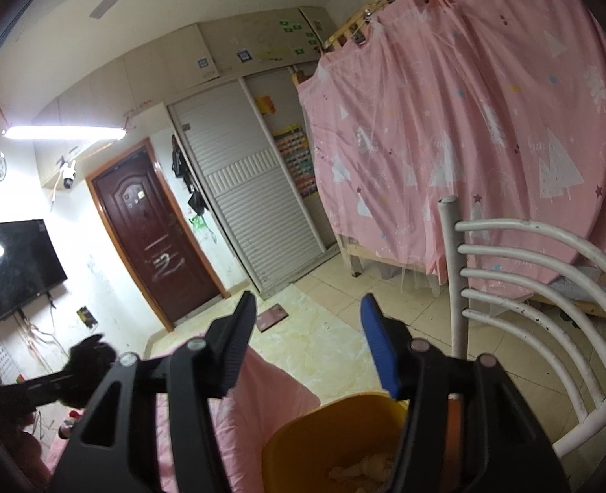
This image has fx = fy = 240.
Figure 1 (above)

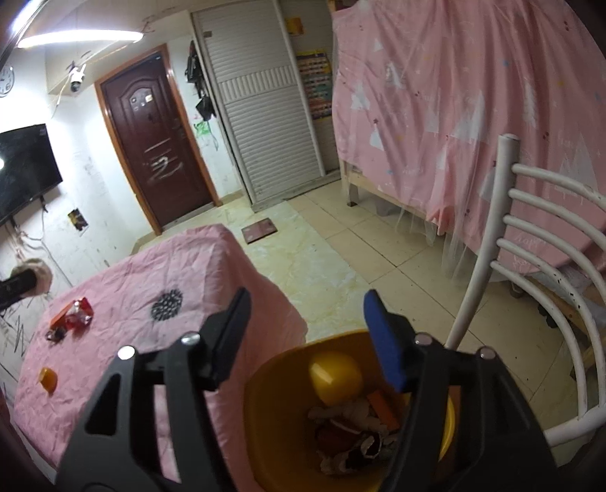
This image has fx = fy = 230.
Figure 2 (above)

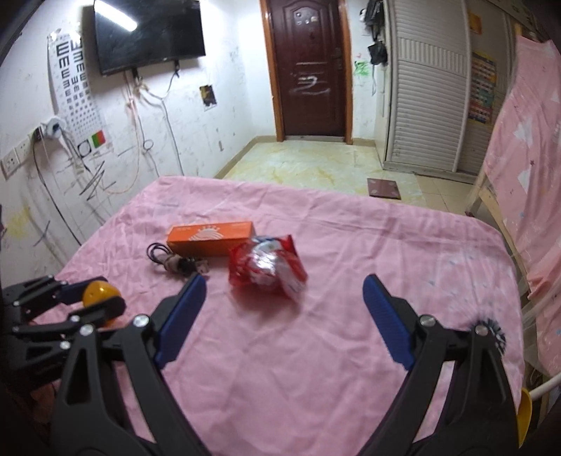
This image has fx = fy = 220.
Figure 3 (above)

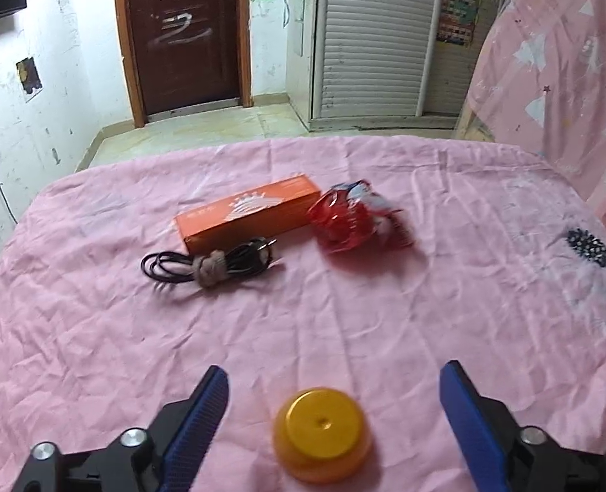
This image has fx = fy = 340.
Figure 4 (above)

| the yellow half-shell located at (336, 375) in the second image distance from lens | 28 centimetres. |
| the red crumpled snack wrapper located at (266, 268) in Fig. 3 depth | 16 centimetres. |
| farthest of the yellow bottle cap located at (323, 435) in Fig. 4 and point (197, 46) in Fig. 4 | Point (197, 46) in Fig. 4. |
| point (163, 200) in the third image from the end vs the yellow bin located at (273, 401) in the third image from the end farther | Point (163, 200) in the third image from the end. |
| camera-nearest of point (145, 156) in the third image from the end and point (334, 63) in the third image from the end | Point (334, 63) in the third image from the end. |
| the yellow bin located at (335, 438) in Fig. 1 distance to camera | 32 centimetres. |
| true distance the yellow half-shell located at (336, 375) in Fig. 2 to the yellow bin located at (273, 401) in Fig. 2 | 9 centimetres. |
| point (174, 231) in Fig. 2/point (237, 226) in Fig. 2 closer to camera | Point (237, 226) in Fig. 2. |
